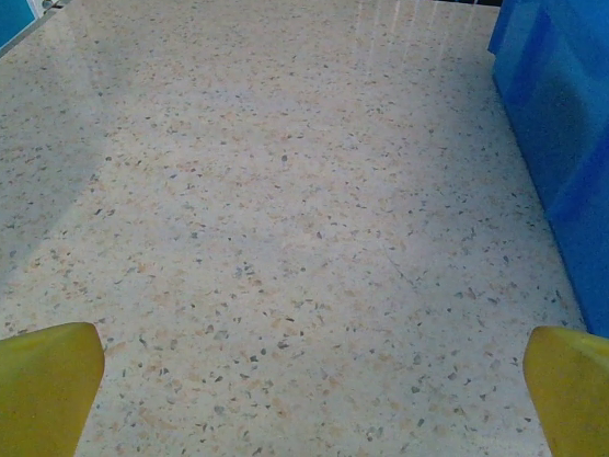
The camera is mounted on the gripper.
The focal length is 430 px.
Before approaching the plastic bin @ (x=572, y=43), the arm must first move one hundred four millimetres to the right and forty-nine millimetres up.
In the pointing direction, the distance still to close between the jaws and the plastic bin is one hundred thirteen millimetres.
